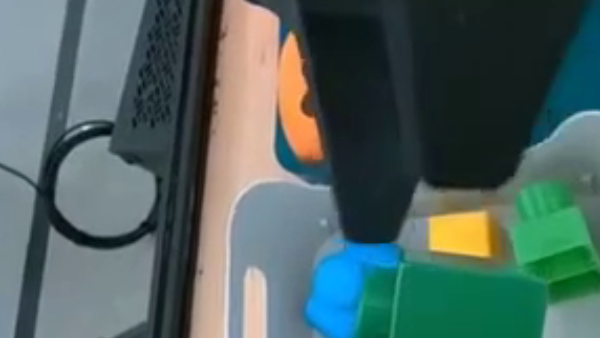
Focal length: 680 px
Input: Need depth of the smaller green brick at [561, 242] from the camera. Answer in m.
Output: 0.275 m
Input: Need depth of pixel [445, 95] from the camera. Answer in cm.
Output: 7.5 cm
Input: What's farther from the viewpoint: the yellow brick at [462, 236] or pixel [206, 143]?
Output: pixel [206, 143]
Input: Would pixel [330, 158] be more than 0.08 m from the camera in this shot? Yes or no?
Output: yes
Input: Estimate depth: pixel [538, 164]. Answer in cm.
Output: 31.3 cm
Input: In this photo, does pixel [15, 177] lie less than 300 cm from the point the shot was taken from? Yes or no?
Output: yes
